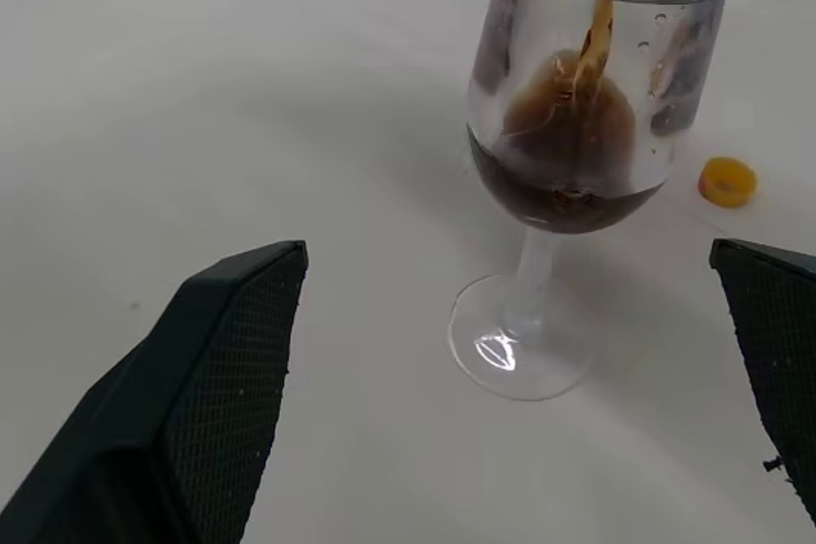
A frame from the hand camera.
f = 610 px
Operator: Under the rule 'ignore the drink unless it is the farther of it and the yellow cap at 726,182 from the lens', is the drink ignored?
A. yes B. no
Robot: A
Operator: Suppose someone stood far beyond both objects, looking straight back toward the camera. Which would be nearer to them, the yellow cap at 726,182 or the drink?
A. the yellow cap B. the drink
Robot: A
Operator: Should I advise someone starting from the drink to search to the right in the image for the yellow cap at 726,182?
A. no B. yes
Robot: B
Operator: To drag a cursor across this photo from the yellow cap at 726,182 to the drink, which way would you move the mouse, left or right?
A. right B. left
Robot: B
